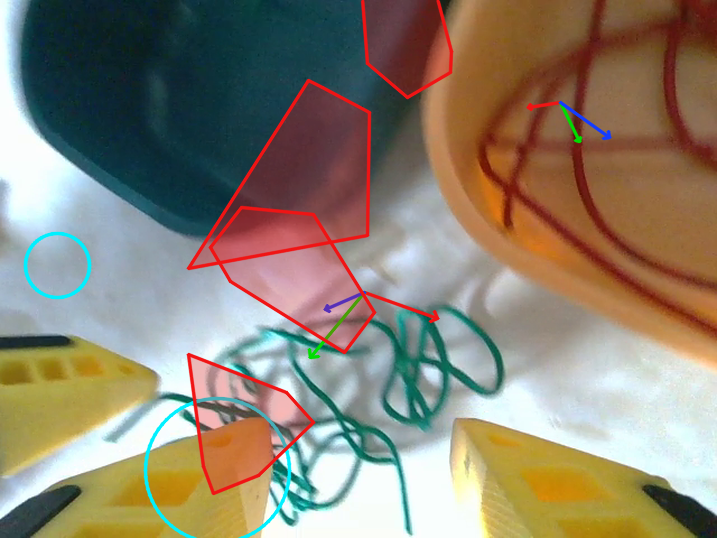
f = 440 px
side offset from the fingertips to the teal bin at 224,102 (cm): left: 6.8
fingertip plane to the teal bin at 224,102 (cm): 16.9
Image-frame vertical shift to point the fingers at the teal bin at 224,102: up
